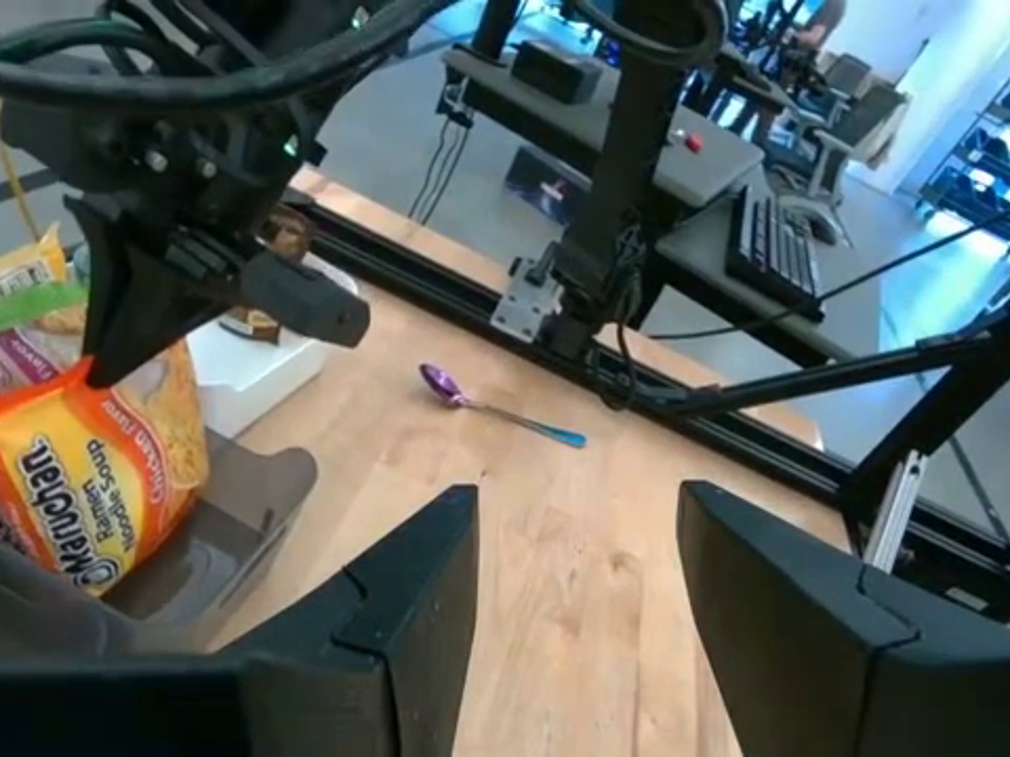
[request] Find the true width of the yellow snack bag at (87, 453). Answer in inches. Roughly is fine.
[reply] 4 inches.
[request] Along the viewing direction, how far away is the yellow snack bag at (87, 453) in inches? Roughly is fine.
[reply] 12 inches.
